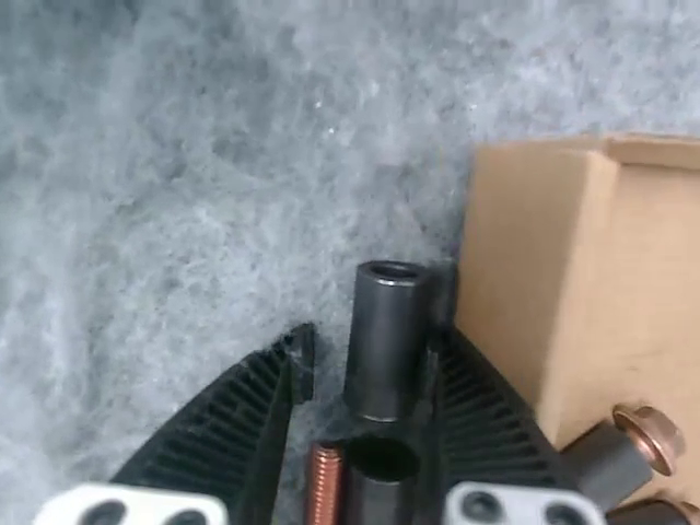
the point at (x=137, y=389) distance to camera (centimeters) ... 11.5
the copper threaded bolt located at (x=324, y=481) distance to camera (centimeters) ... 12.6
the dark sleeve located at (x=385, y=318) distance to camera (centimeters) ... 11.4
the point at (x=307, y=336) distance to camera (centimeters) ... 12.1
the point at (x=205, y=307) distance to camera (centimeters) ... 11.6
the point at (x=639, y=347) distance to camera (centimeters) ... 15.8
